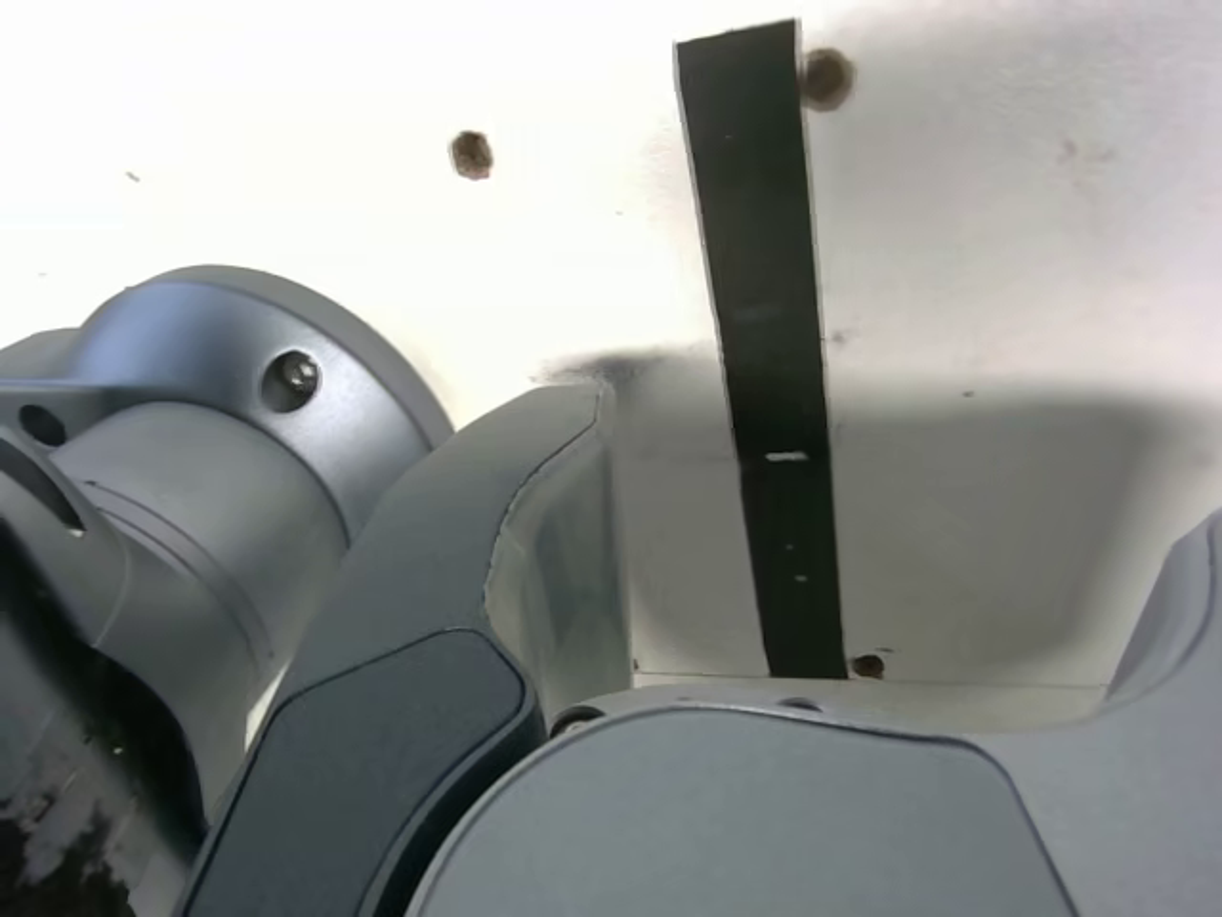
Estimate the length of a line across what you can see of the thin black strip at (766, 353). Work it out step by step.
Physical size ≈ 1.9 cm
Endpoints: (723, 357), (822, 349)
Apparent size = √((822 - 723)² + (357 - 349)²) = 99 px
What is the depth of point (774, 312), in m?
0.143
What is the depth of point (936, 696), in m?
0.188
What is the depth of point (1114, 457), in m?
0.144
